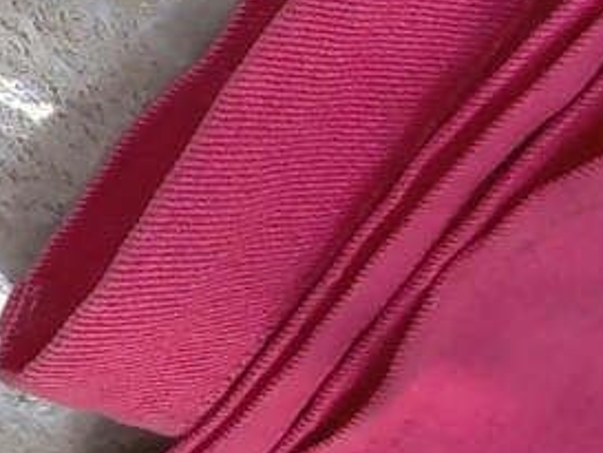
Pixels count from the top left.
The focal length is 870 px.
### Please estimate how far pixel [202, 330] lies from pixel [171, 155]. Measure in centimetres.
They're about 3.2 cm apart.

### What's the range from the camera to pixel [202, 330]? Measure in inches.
Somewhere near 6.2 in.

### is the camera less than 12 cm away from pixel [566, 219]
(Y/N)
N

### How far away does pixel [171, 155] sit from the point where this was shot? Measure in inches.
Around 5.9 in.

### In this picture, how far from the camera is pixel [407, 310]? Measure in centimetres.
I'd estimate 17.8 cm.

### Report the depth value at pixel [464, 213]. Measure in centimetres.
16.9 cm.

